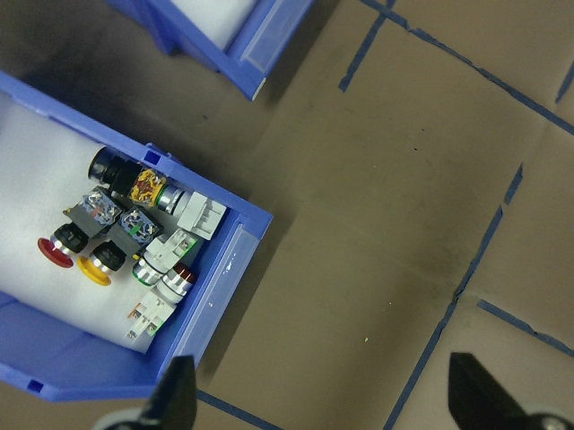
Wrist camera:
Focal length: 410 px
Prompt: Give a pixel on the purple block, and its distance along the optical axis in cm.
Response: can't see any purple block

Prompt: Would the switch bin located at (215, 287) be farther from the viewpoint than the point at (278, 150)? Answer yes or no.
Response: no

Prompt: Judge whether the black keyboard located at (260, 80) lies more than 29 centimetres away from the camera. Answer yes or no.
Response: black keyboard not visible

